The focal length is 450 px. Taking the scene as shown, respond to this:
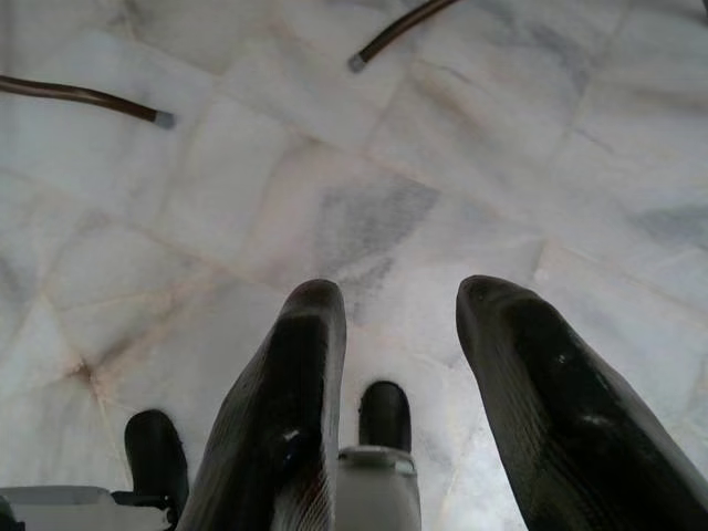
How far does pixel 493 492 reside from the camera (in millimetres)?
597

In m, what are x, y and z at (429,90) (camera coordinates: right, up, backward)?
(0.125, 0.280, -0.724)

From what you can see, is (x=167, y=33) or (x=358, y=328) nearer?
(x=358, y=328)

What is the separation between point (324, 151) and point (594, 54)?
48.5 centimetres

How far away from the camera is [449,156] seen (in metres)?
0.699

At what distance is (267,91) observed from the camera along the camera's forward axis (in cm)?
73.7

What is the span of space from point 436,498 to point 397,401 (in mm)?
137

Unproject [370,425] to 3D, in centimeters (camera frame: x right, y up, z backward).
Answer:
(2.3, -21.9, -59.7)

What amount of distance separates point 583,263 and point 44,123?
2.983 feet

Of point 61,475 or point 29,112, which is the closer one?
point 61,475

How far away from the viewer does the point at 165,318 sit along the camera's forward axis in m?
0.654

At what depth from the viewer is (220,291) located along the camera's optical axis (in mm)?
662

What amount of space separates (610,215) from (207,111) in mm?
660

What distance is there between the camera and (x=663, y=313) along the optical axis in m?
0.646

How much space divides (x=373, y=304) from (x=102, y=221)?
0.438 metres

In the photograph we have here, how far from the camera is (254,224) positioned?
683 millimetres

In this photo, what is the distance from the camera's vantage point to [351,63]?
73.9 centimetres

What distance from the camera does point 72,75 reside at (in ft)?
2.624

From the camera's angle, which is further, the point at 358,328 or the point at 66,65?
the point at 66,65

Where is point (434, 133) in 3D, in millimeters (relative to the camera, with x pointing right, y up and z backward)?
(129, 204, -708)

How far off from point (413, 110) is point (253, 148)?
0.263m
